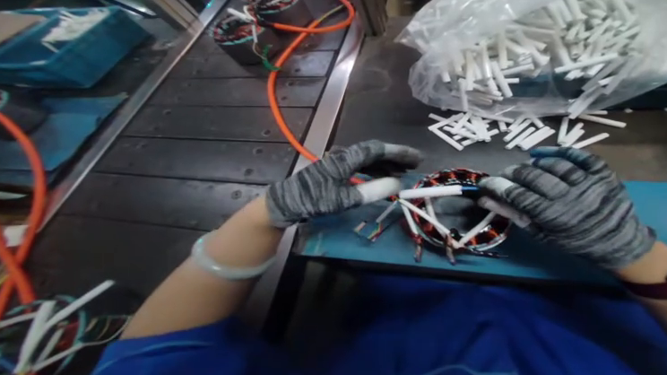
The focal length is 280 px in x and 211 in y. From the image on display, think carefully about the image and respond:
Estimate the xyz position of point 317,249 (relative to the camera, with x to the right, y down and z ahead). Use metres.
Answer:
(-0.017, 0.108, 0.429)

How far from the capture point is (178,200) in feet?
1.935

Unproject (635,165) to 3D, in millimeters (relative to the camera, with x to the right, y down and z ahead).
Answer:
(413, -32, 306)

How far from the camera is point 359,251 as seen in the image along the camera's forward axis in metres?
0.406

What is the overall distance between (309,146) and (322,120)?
0.240ft

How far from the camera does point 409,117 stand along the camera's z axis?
1.481 ft

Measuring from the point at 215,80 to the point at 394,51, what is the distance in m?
0.436

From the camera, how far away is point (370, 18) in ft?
1.657

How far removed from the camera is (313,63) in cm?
60.2

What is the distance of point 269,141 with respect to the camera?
21.88 inches

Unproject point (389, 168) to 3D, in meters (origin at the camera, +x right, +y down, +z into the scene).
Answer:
(0.067, -0.029, 0.329)

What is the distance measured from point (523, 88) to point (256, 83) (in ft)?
1.779

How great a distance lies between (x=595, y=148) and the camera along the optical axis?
32.7cm

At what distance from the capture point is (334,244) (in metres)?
0.417

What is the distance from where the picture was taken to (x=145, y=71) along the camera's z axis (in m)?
0.810

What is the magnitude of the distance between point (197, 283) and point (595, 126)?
1.830ft
